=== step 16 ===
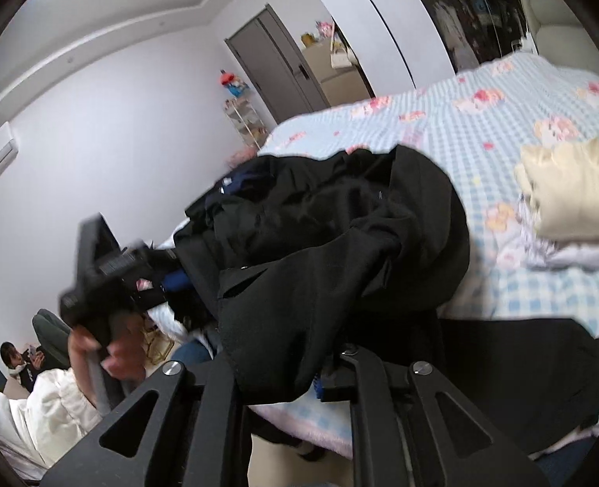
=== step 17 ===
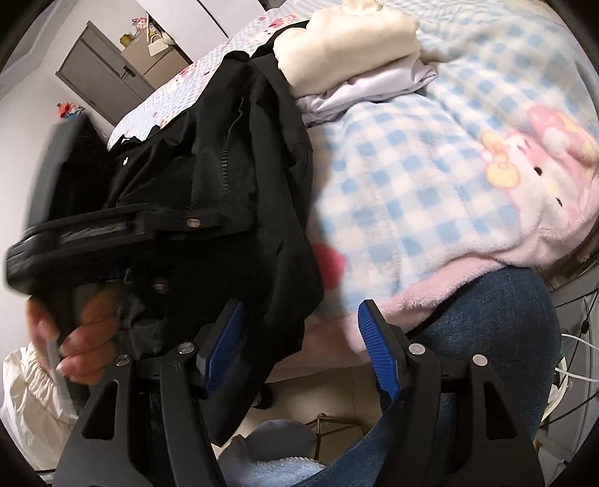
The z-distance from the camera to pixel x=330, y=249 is 16.2cm.
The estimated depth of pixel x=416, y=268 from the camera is 13.5cm.
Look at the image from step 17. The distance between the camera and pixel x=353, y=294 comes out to 14.8cm.
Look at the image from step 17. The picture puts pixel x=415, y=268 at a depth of 13.5cm.
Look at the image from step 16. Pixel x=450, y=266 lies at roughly 15.8cm from the camera.
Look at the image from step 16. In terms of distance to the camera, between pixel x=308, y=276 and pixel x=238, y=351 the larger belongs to pixel x=308, y=276.
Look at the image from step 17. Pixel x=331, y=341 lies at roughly 15.3cm from the camera.
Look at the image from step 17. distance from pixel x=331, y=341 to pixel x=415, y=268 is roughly 7.6cm
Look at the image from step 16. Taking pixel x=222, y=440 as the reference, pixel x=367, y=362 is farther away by 3.4cm.
